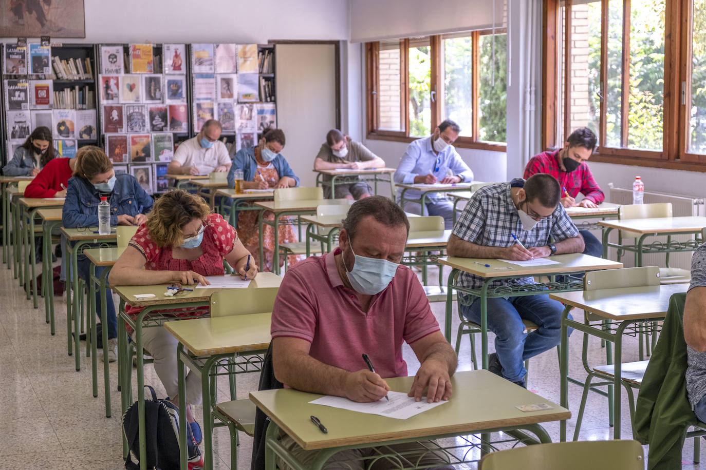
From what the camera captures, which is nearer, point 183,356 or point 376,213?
point 376,213

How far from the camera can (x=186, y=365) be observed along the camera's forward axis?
2729 millimetres

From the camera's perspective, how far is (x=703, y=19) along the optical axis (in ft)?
20.0

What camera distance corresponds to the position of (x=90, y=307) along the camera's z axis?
451cm

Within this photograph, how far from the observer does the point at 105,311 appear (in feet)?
13.3

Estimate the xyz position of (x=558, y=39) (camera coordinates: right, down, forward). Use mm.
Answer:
(1875, -1786, 7562)

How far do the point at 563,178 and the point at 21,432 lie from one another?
3.91 m

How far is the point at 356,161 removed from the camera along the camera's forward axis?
895cm

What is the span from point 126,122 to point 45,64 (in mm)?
1121

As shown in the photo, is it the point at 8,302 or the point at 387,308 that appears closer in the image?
the point at 387,308

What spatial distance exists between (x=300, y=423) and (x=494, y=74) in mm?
7436

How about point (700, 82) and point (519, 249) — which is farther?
point (700, 82)

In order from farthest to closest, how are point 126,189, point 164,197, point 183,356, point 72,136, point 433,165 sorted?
point 72,136 > point 433,165 > point 126,189 > point 164,197 > point 183,356

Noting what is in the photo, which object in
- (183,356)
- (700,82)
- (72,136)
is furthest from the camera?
(72,136)

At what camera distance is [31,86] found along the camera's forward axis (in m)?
9.67

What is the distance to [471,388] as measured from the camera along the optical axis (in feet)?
6.84

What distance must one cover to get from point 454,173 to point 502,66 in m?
1.53

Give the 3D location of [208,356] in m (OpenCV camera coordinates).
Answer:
(-0.45, 0.38, 2.56)

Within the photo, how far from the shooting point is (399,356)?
2.32 meters

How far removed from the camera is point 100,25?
33.7 ft

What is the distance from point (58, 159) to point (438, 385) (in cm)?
513

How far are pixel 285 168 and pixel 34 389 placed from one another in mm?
3427

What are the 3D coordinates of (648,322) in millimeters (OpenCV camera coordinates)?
(1134, 336, 3182)
